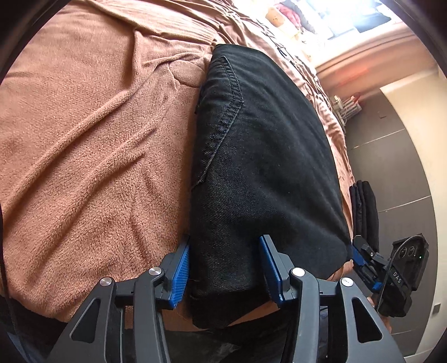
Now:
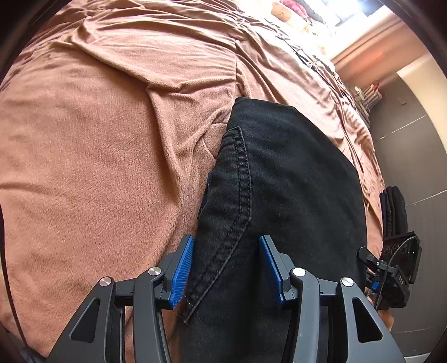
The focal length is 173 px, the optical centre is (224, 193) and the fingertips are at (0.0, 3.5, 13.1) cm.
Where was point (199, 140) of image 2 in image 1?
[164, 62]
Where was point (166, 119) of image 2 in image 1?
[142, 45]
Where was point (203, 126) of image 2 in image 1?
[171, 57]
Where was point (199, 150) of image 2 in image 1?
[162, 68]
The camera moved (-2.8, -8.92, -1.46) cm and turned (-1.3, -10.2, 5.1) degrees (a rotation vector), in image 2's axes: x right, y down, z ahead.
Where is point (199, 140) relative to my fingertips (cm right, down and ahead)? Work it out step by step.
In image 1: (164, 62)
Lens distortion: too large to triangulate
Depth ≈ 16.5 cm
Right of the camera ≈ -2.5 cm
Down from the camera ≈ -5.3 cm
Offset = (right, down, depth) - fingertips = (-2.5, -5.3, 16.5) - (0.0, 3.5, 13.1) = (-2.5, -8.8, 3.4) cm
Would the fingertips close on that exact spot? no
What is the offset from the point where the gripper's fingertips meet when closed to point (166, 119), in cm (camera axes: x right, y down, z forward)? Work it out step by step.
In image 1: (142, 45)
Lens distortion: too large to triangulate
Depth ≈ 14.7 cm
Right of the camera ≈ -5.5 cm
Down from the camera ≈ -7.1 cm
Offset = (right, down, depth) - fingertips = (-5.5, -7.1, 14.7) - (0.0, 3.5, 13.1) = (-5.5, -10.6, 1.6) cm
Would the fingertips close on that exact spot? no
